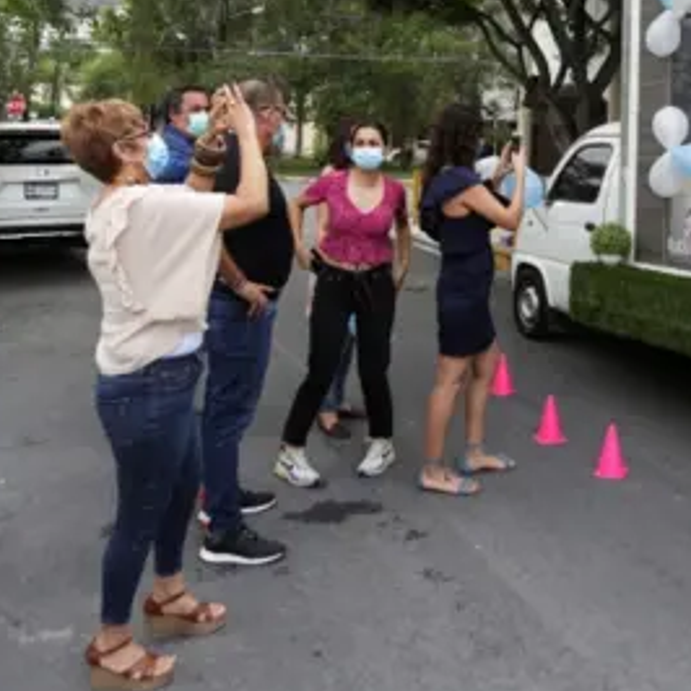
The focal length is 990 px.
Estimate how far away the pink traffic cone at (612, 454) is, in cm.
470.7
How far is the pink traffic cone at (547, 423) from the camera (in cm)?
524.2
